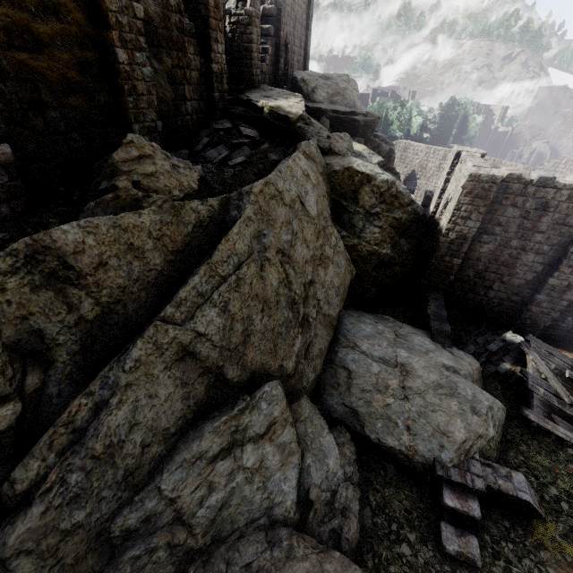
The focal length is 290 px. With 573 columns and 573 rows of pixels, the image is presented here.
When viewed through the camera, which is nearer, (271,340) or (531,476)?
(271,340)

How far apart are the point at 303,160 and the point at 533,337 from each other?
12.2 meters

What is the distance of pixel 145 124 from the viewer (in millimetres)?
8492

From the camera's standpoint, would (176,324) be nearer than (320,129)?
Yes

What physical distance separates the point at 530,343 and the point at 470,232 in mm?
5373

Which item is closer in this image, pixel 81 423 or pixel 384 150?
pixel 81 423

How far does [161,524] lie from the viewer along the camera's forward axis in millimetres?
5043

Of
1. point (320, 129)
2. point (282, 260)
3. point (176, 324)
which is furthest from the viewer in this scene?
point (320, 129)

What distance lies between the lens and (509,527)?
7727mm

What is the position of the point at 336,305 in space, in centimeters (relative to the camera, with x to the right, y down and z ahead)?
(194, 75, 1121)

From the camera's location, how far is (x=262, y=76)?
17375 mm

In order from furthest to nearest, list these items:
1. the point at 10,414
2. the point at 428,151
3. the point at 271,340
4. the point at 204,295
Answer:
the point at 428,151 → the point at 271,340 → the point at 204,295 → the point at 10,414

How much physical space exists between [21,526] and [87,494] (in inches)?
29.9

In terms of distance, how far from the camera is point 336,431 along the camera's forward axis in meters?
8.77

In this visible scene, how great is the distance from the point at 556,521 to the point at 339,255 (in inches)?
399

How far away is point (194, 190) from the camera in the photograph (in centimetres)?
737

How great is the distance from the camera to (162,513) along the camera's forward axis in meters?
5.07

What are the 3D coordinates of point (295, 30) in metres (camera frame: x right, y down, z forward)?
(0.66, -19.77, 22.16)

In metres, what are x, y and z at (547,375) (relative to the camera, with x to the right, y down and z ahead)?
(10.26, 3.50, 11.26)

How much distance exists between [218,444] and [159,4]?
1216 centimetres

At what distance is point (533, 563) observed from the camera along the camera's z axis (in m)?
7.13

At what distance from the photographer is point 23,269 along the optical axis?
179 inches

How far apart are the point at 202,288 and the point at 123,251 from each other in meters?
1.75
